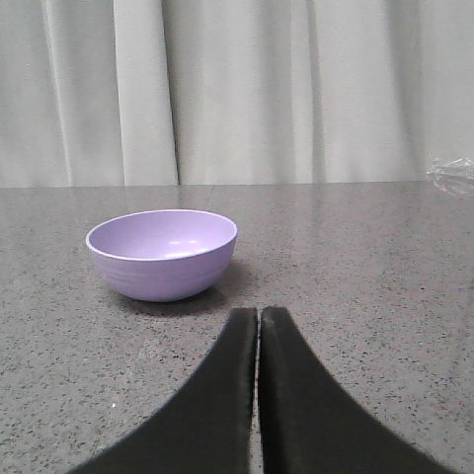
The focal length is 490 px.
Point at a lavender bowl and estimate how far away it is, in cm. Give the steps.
Position in the image: (149, 269)
Edge pixels: (92, 255), (231, 255)
Size in pixels = 231 - 92 = 139 px
Real size: about 11.4 cm
Depth = focal length * real size / size in pixels = 490 * 11.4 / 139 = 40.2 cm
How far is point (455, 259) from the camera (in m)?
0.519
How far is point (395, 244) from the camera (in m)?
0.565
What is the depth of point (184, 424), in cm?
7.0
